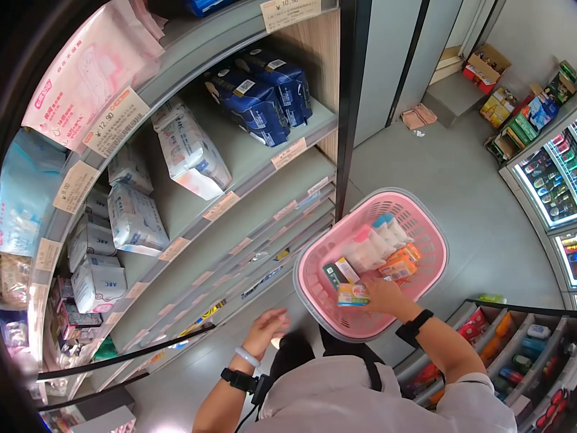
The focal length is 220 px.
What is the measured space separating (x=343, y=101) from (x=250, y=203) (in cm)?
25.8

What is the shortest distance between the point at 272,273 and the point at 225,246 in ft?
2.309

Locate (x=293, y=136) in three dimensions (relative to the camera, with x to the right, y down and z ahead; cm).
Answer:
(0.4, -11.5, 30.7)

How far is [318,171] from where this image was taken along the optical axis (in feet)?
1.511

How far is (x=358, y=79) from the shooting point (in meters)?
0.209

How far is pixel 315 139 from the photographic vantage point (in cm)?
31.4

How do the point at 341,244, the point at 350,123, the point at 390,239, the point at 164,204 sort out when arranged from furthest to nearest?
1. the point at 341,244
2. the point at 390,239
3. the point at 164,204
4. the point at 350,123

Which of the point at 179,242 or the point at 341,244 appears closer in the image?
the point at 179,242

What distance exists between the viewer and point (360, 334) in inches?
19.25

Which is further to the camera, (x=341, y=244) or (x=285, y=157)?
(x=341, y=244)

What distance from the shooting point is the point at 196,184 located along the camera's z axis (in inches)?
10.21

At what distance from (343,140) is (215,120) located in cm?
23.7

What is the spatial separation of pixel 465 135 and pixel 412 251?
129.3 cm

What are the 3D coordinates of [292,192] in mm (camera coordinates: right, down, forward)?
(8, -48, 451)

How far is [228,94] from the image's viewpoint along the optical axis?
24.5 cm

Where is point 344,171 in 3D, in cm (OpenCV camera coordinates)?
(11.4, -9.5, 44.7)

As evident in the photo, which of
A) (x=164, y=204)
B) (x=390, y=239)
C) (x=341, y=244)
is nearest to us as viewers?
(x=164, y=204)

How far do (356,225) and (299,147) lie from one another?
481 millimetres

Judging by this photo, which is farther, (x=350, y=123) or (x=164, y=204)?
(x=164, y=204)

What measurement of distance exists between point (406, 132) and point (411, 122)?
0.109 meters

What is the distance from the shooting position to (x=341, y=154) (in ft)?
1.255

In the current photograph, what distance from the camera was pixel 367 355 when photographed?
0.412 metres

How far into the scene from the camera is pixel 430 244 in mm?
544
